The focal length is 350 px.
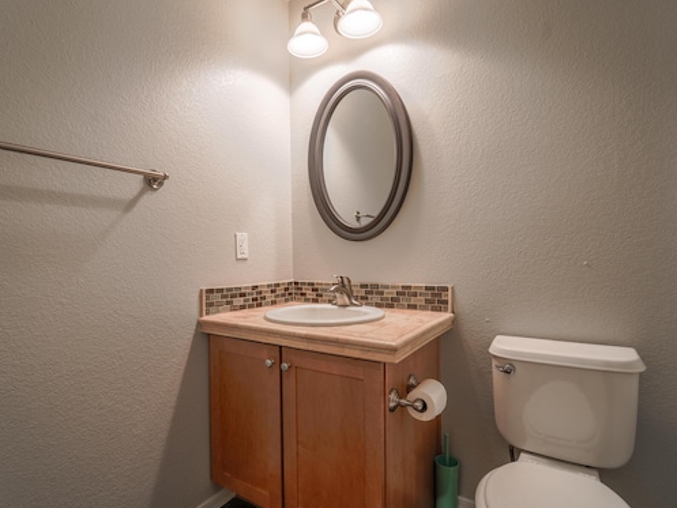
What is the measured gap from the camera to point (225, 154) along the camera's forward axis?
4.91 feet

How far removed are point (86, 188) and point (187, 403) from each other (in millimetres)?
855

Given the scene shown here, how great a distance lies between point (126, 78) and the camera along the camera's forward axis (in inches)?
45.4

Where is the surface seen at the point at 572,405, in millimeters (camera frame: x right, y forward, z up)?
(709, 1089, -463)

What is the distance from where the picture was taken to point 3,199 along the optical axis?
0.87 meters

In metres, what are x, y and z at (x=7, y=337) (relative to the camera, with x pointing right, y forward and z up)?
(-0.88, 0.87, -0.22)

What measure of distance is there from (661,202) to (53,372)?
6.28ft

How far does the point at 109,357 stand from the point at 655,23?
204 centimetres

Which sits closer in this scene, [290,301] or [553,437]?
[553,437]

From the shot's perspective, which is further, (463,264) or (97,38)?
(463,264)

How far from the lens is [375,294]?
160cm

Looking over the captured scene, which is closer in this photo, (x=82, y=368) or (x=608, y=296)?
(x=82, y=368)

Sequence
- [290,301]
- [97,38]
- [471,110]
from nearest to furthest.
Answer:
1. [97,38]
2. [471,110]
3. [290,301]

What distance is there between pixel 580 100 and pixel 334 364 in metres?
1.23

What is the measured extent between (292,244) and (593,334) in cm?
132

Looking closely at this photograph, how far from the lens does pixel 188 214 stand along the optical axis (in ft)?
4.39

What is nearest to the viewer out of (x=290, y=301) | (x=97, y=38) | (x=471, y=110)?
(x=97, y=38)

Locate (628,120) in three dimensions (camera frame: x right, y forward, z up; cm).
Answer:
(94, 119, 43)

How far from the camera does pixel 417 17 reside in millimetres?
1525

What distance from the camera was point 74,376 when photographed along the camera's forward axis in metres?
0.99

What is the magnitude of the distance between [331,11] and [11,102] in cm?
143

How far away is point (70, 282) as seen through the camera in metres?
0.99

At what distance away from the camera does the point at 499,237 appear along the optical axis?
4.49ft
